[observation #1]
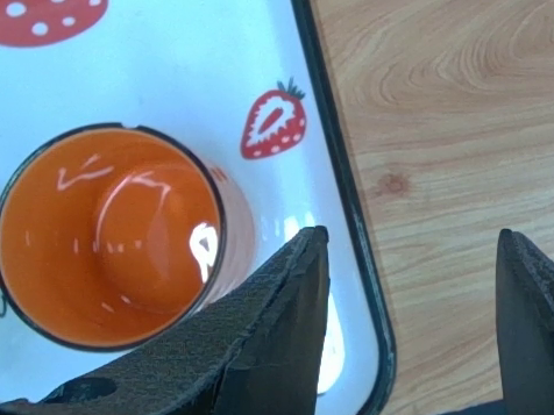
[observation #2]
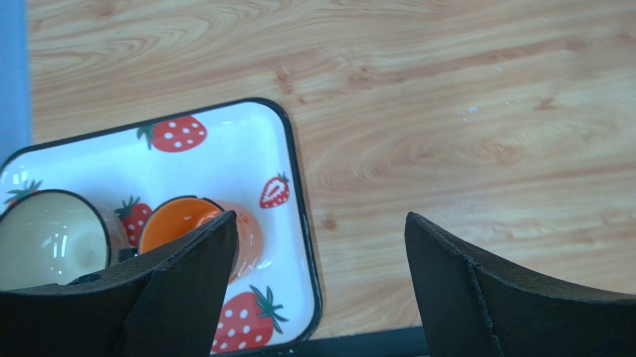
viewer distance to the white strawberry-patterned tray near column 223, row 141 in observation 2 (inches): 14
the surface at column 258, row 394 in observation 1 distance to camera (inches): 3
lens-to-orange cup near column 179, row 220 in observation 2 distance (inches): 12
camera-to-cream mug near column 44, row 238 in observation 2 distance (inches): 13
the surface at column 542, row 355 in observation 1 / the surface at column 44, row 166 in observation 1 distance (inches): 10
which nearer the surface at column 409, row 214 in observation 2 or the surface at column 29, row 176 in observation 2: surface at column 409, row 214 in observation 2
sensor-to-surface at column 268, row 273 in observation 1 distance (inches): 5
